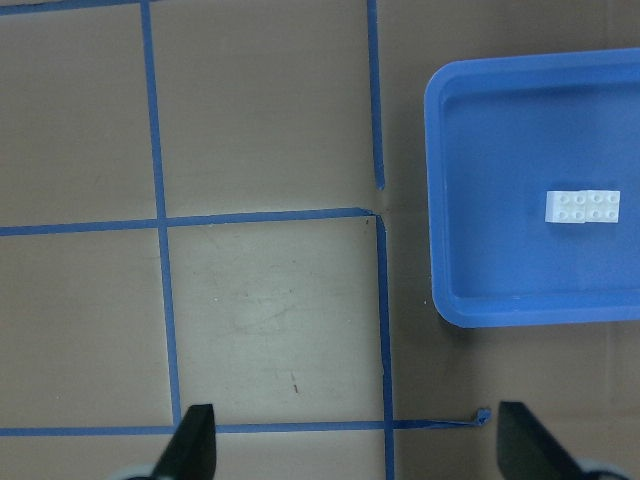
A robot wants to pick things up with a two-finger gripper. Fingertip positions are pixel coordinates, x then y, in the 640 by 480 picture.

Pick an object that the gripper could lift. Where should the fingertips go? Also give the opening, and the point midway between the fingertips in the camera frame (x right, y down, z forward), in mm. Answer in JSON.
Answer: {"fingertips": [[577, 230], [578, 181]], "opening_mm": 52, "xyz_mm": [265, -34, 483]}

